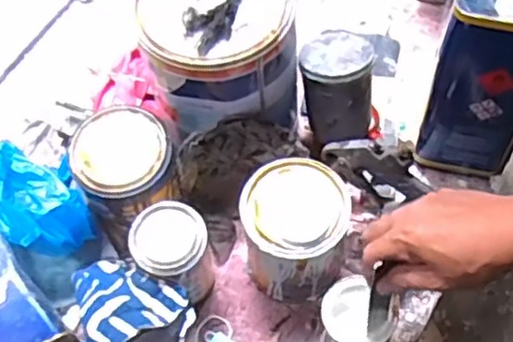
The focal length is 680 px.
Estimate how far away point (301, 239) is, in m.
0.655
